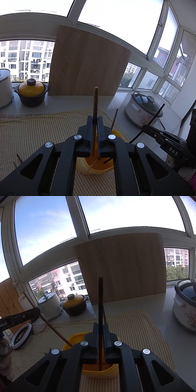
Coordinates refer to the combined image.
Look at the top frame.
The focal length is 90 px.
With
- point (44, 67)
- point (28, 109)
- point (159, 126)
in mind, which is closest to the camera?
point (28, 109)

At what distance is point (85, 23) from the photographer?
0.434 m

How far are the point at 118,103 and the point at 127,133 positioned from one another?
297 mm

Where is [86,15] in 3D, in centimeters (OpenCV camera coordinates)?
(-6.8, -51.2, 40.8)

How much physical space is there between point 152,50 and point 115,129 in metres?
0.957

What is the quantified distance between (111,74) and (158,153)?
0.642 meters

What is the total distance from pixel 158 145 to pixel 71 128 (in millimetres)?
557

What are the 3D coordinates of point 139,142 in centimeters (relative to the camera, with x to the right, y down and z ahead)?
(3.8, 4.0, 7.0)

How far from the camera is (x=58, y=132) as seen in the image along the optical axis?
343 mm

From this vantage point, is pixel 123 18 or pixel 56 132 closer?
pixel 56 132

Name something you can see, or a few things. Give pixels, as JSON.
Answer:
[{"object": "yellow holder", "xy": [96, 170]}, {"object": "brown wooden chopstick", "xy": [95, 105]}]

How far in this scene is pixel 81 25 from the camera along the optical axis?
1.384ft

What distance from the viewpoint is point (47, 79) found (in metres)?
0.553

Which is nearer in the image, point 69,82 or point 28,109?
point 28,109

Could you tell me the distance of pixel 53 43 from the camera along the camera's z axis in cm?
43.4

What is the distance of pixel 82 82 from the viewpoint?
0.583 meters

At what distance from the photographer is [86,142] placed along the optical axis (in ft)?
0.243

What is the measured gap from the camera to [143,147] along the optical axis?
6.4 cm
